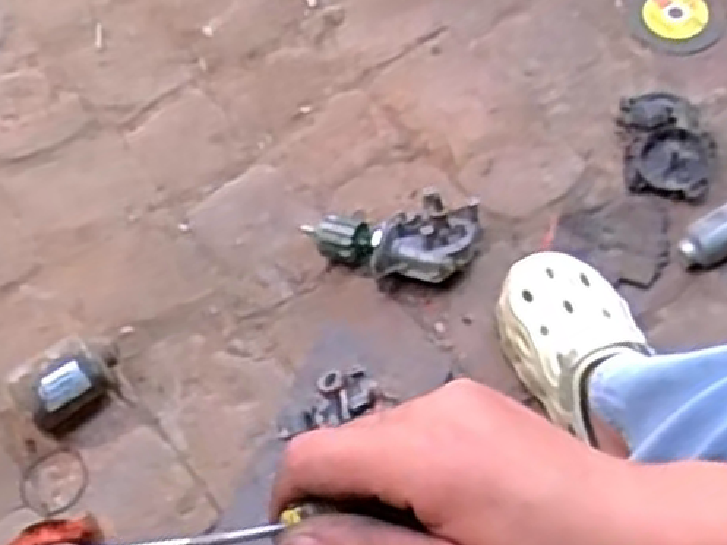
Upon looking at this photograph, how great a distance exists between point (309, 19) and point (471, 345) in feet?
1.32

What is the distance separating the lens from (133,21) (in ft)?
3.67

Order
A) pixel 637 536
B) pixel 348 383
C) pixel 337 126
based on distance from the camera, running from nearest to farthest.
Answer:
1. pixel 637 536
2. pixel 348 383
3. pixel 337 126

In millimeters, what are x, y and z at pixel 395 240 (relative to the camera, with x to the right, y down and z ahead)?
(30, -27, 915)

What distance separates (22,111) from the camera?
1069 mm

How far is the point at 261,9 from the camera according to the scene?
1.11 meters

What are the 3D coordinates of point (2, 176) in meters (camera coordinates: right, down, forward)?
(-0.340, -0.088, 1.046)

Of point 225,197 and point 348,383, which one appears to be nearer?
point 348,383

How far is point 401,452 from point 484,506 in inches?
1.17

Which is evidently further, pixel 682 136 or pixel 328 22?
pixel 328 22

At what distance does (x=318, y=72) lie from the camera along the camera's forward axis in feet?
3.51

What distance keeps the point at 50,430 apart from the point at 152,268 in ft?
0.58

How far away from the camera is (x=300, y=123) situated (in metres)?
1.04

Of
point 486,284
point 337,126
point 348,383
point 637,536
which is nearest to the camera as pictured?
point 637,536

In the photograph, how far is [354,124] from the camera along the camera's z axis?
1.03 m

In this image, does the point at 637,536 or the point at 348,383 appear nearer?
the point at 637,536

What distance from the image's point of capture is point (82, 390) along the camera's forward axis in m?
0.89

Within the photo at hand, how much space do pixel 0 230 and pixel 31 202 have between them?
3.8 cm

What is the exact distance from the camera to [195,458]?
892 mm

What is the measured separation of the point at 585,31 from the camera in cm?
104.7

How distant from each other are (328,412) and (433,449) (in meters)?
0.53

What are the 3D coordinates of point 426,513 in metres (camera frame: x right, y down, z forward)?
(0.019, 0.072, 0.299)

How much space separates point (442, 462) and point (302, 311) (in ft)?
2.12
